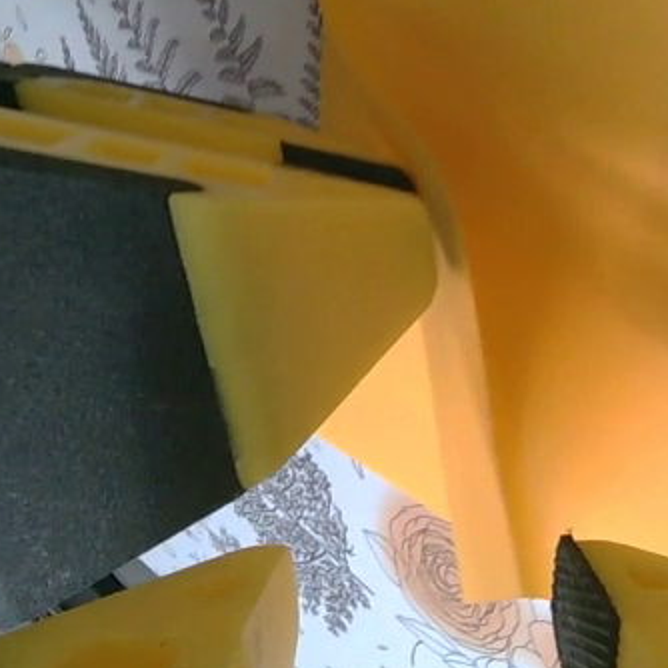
What is the depth gap between the gripper fingertips and the thin bright orange paper sheet near 653,25, along the approach direction only, in millimeters? Roughly is fine. Number only.
37

in gripper frame, up/down to the thin bright orange paper sheet near 653,25, in millimeters? Roughly is fine. Number only. Positive means up.
59

Tell me the sideways offset of the thin bright orange paper sheet near 653,25 relative to the end effector. Give it in millimeters. Roughly is fine. Number only. Use signs: + is left.
-29

